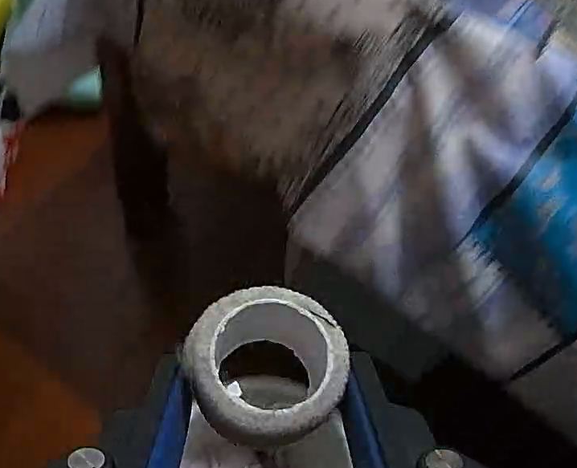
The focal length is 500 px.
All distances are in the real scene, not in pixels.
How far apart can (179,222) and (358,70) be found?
20.57 inches

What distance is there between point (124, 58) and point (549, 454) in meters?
0.787

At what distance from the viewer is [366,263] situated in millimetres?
349

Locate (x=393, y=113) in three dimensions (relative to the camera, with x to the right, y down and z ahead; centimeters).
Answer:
(6.8, -7.8, 30.7)

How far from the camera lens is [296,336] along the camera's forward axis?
0.386 feet

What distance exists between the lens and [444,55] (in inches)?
11.71

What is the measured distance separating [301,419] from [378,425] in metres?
0.020

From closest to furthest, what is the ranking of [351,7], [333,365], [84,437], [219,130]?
1. [333,365]
2. [351,7]
3. [219,130]
4. [84,437]

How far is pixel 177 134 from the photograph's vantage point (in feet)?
1.389

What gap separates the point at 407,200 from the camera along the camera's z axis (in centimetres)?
33.1

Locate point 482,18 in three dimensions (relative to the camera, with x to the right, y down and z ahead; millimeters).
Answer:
(139, -153, 308)

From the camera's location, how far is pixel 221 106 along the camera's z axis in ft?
1.221

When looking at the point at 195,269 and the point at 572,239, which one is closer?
the point at 572,239

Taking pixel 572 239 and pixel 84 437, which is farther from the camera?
pixel 84 437

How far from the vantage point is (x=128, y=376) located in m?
0.617

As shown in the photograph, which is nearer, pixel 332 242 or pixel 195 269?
pixel 332 242

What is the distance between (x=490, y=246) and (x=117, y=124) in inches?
15.54

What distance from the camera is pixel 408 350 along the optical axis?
0.651m

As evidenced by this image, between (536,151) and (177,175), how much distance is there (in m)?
0.620

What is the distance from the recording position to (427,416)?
25.90 inches

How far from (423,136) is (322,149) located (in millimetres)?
68

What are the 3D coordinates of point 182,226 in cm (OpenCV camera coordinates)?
(-16.5, -1.2, 76.2)

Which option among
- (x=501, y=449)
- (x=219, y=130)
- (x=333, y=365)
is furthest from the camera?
(x=501, y=449)
